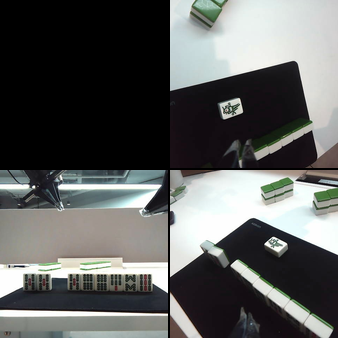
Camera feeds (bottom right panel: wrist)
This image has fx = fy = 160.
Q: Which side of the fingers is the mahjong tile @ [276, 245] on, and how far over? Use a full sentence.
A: For the fingers to line up with the mahjong tile @ [276, 245], the hand should shift 36 millimetres right.
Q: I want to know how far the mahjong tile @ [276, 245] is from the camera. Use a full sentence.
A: The mahjong tile @ [276, 245] sits 349 millimetres from the camera.
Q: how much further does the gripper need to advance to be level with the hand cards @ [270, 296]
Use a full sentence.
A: The axial distance from the jaws to the hand cards @ [270, 296] is 114 millimetres.
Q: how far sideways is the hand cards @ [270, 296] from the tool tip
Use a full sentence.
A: The side offset from the fingertips to the hand cards @ [270, 296] works out to 20 millimetres right.
